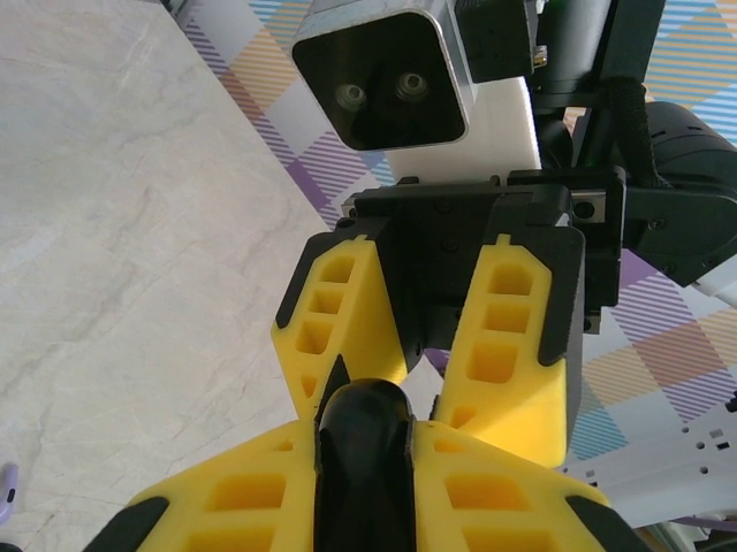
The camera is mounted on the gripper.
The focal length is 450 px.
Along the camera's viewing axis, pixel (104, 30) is 51 centimetres out.
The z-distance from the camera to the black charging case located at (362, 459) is 8 centimetres.
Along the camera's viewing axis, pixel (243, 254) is 51 centimetres out.
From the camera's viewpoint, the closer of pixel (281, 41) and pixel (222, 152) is pixel (222, 152).
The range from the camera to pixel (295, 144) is 73 centimetres.
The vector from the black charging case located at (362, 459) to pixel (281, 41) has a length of 71 centimetres.
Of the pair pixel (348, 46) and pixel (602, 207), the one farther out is pixel (602, 207).
